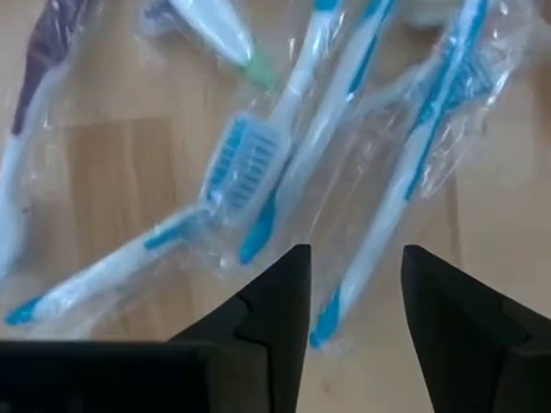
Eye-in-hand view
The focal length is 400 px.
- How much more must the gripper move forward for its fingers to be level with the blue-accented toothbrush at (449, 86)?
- Around 27 millimetres to go.
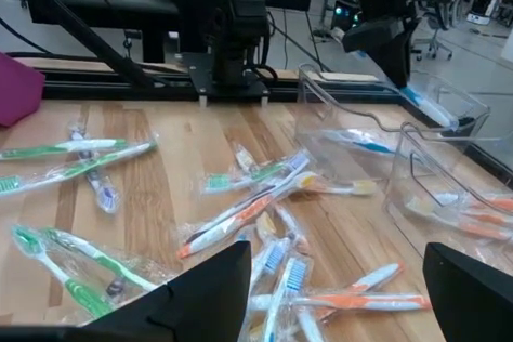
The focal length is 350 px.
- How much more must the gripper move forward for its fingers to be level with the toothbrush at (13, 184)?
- Around 211 millimetres to go.
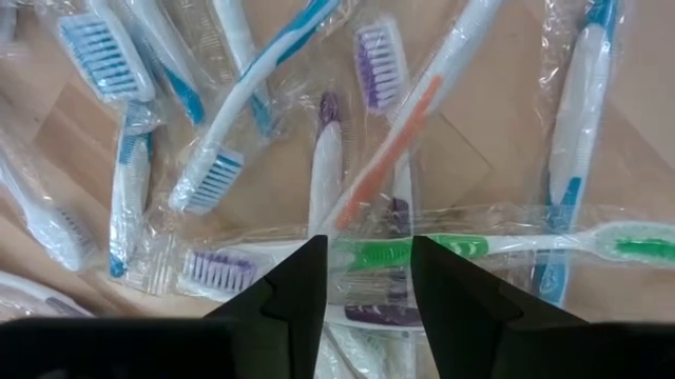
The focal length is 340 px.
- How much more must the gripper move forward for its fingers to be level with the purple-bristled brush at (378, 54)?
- Around 28 millimetres to go.
